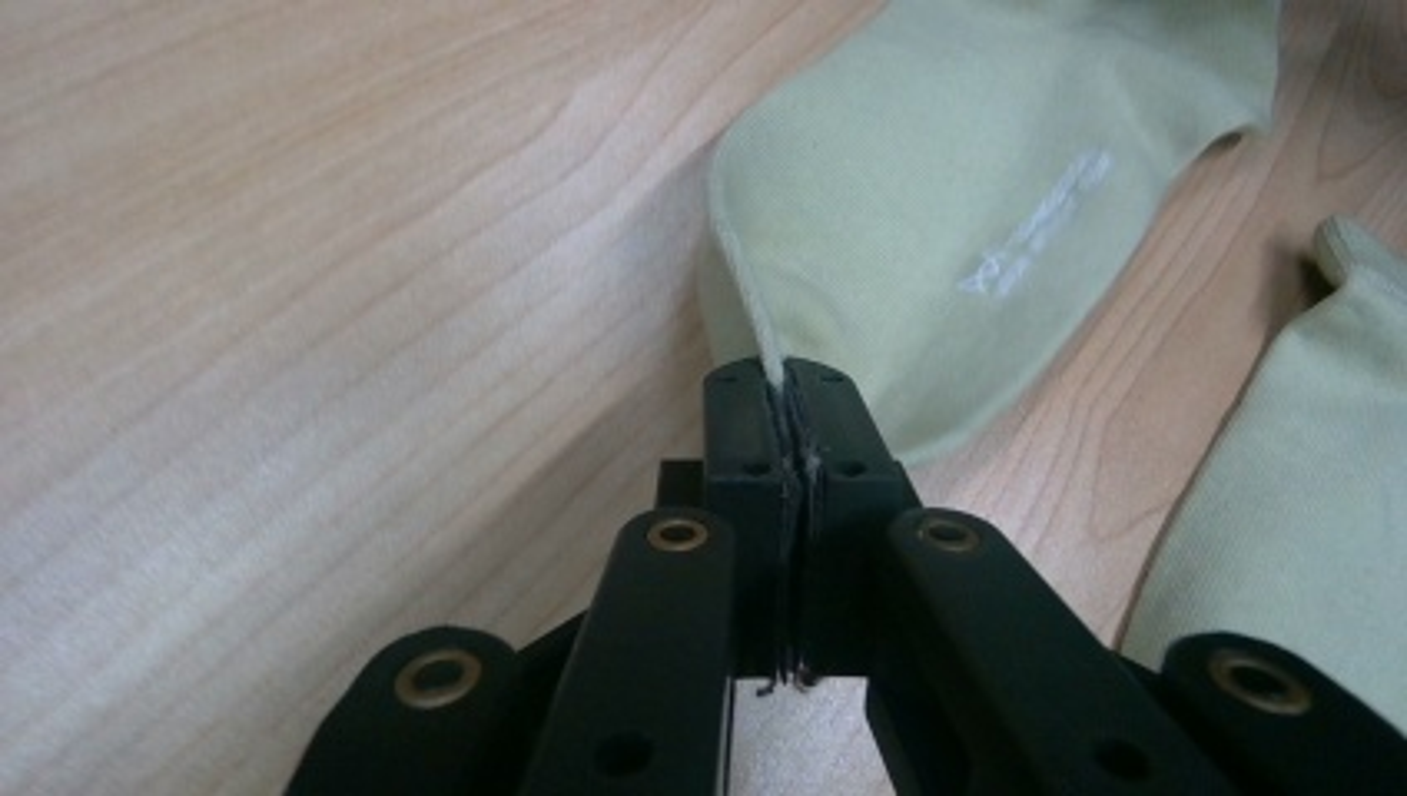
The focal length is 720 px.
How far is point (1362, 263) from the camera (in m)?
0.15
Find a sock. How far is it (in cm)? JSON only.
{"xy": [940, 180], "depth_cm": 14.4}
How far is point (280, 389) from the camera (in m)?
0.11
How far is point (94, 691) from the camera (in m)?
0.09
